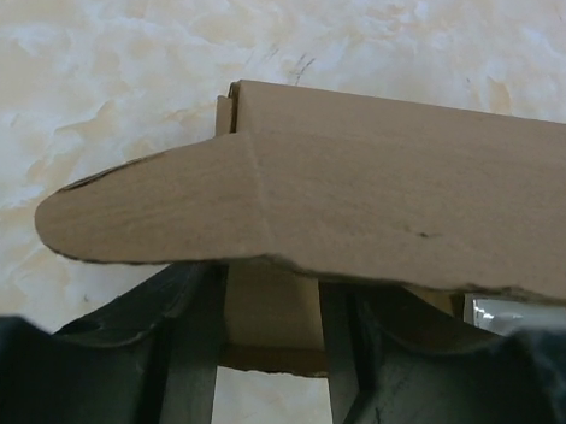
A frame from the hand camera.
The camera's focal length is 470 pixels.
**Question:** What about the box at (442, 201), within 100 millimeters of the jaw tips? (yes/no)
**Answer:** yes

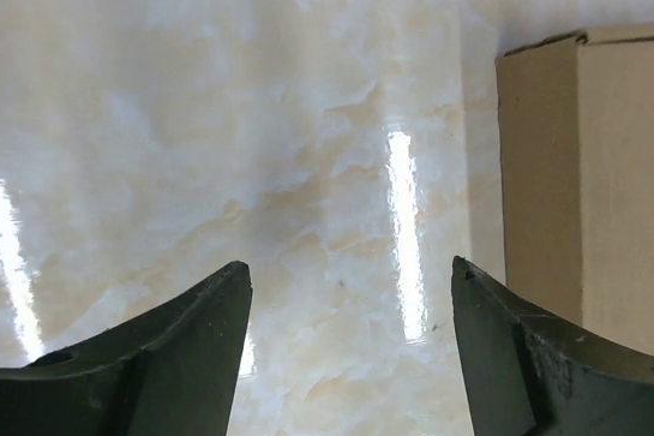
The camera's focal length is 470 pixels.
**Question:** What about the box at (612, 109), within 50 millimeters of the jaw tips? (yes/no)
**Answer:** no

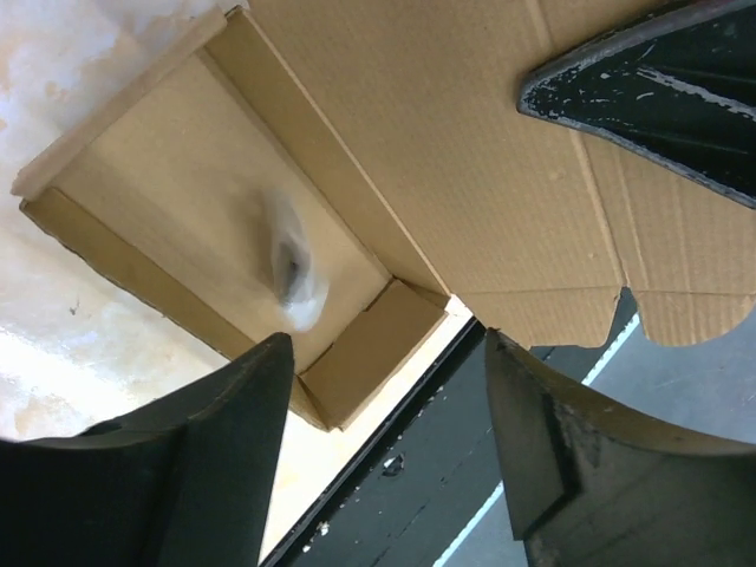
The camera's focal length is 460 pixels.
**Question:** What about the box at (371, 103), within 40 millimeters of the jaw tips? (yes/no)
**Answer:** no

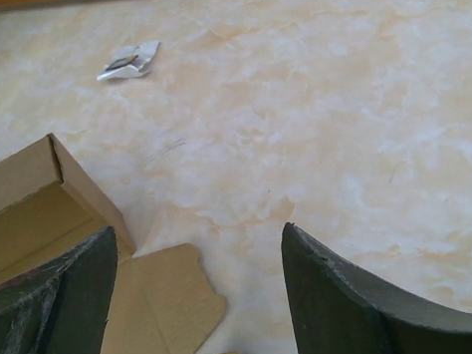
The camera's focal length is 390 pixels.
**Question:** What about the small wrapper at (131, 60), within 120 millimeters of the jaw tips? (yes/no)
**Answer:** no

